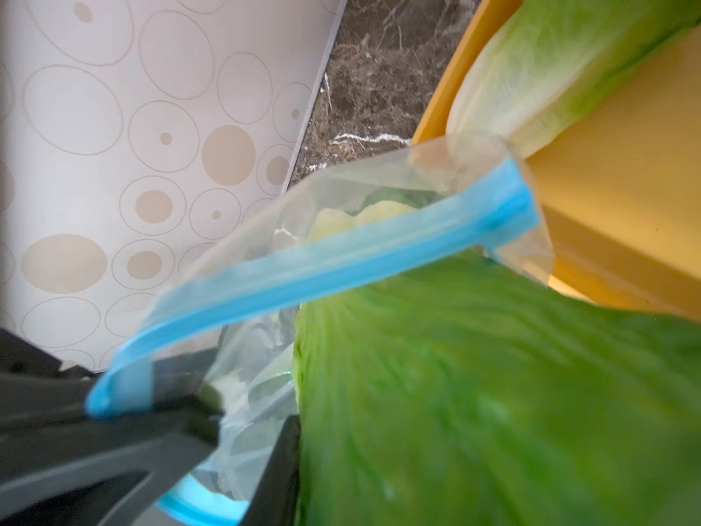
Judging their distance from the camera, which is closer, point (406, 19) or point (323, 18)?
point (406, 19)

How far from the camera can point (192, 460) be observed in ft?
0.224

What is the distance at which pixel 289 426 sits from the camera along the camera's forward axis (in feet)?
0.271

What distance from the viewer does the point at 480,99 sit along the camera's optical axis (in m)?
0.267

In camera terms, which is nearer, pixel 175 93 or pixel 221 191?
pixel 175 93

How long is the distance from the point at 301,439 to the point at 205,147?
0.535 meters

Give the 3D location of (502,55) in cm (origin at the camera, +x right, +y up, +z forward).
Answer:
(12.2, 15.7, 25.3)

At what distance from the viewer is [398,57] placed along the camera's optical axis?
41.7 cm

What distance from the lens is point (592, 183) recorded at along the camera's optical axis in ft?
0.941

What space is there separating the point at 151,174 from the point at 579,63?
543 millimetres

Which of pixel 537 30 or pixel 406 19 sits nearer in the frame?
pixel 537 30

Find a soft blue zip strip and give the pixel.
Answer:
(334, 269)

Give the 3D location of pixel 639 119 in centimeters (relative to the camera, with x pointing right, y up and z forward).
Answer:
(23.6, 11.1, 26.9)

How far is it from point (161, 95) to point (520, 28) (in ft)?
1.496

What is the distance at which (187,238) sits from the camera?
1.800 ft

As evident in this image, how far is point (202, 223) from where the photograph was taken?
556 mm

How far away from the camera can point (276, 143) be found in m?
0.586

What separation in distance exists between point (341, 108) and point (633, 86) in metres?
0.344
